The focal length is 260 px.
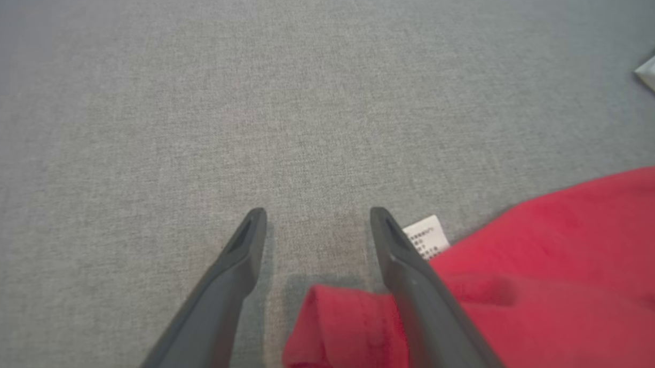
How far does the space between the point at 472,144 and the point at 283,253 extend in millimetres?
112

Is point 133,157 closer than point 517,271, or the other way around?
point 517,271

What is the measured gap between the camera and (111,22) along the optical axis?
0.176 m

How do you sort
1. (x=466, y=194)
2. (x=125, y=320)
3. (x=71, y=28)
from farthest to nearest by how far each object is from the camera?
(x=71, y=28) > (x=466, y=194) > (x=125, y=320)

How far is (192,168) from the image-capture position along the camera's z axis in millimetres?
127

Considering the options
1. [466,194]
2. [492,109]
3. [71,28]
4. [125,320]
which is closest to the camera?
[125,320]

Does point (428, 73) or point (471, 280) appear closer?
point (471, 280)

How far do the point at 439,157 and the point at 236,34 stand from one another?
0.149m

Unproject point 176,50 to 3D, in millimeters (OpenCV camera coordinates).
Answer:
(-96, -85, 162)

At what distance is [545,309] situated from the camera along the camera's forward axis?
0.094 m

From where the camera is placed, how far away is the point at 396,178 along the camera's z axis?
0.425 feet

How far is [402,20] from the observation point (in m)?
0.183

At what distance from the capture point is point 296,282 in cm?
10.9

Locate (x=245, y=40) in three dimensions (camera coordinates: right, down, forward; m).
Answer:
(-0.053, -0.093, 0.167)

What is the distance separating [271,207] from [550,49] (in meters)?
0.219

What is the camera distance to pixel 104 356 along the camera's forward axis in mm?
96

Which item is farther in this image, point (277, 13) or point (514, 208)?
point (277, 13)

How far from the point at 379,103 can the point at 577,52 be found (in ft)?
0.531

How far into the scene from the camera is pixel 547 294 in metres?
0.098

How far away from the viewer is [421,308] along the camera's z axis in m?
0.064

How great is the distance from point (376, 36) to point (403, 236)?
14.6 centimetres

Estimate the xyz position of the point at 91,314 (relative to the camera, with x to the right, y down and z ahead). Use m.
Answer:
(-0.095, 0.053, 0.101)
